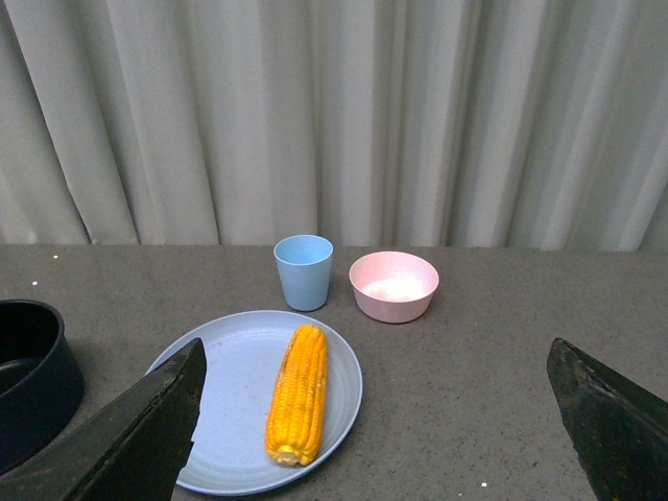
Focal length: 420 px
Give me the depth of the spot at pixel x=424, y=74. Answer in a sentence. The spot at pixel x=424, y=74 has a depth from the camera of 604 millimetres.
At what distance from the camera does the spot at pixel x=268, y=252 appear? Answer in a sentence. In camera coordinates, the spot at pixel x=268, y=252 has a depth of 699 millimetres.
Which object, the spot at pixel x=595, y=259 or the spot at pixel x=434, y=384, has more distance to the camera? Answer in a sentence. Out of the spot at pixel x=595, y=259 and the spot at pixel x=434, y=384, the one further from the camera is the spot at pixel x=595, y=259.
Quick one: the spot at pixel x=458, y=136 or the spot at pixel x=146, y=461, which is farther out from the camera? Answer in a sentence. Seen from the camera, of the spot at pixel x=146, y=461 and the spot at pixel x=458, y=136 the further one is the spot at pixel x=458, y=136.
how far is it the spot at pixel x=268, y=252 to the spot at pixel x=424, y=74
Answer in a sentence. The vector from the spot at pixel x=268, y=252 to the spot at pixel x=424, y=74 has a length of 366 millimetres.
